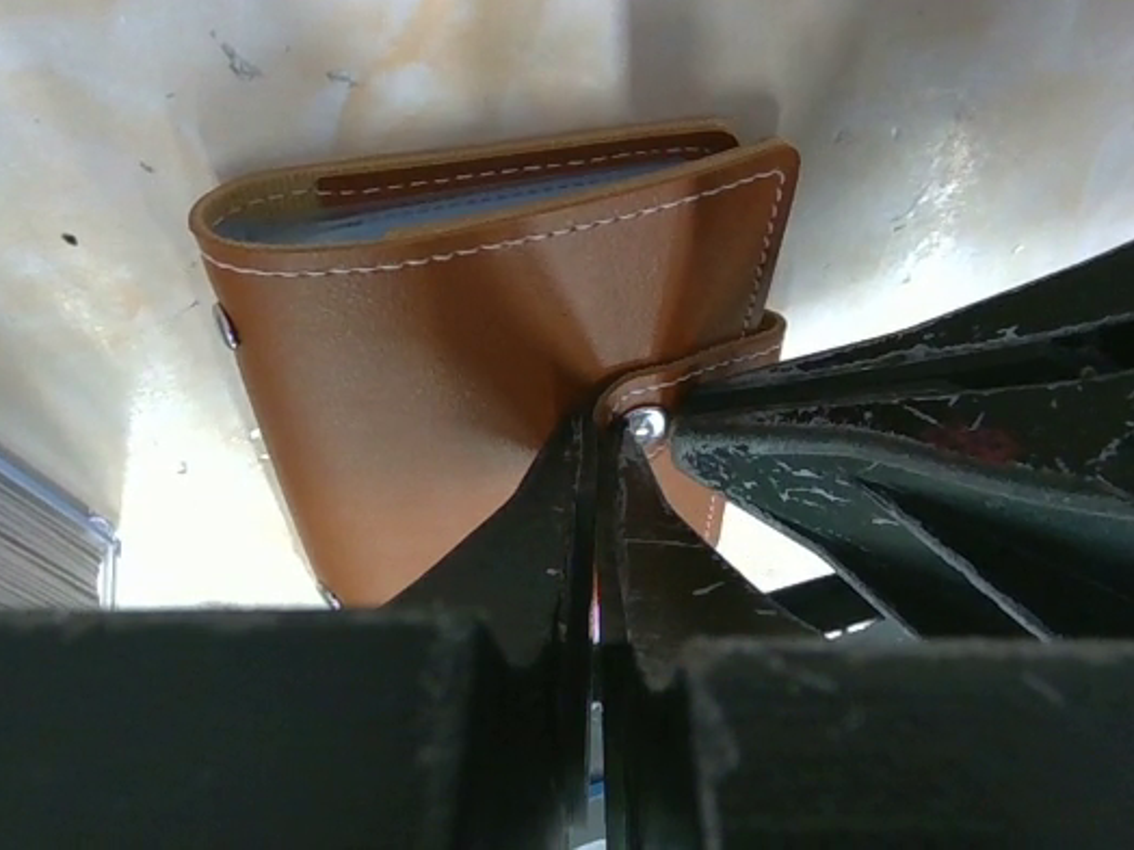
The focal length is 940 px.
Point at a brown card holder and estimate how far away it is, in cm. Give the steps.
Position in the image: (464, 288)
Opposite edges: (253, 410), (782, 229)
Size in the image = sqrt((782 - 253)^2 + (410 - 229)^2) = 559 px
Actual size ≈ 7.9 cm
Depth = focal length * actual size / size in the image = 940 * 7.9 / 559 = 13.3 cm
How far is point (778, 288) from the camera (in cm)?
16.1
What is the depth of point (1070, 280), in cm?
10.9
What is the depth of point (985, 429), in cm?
10.2
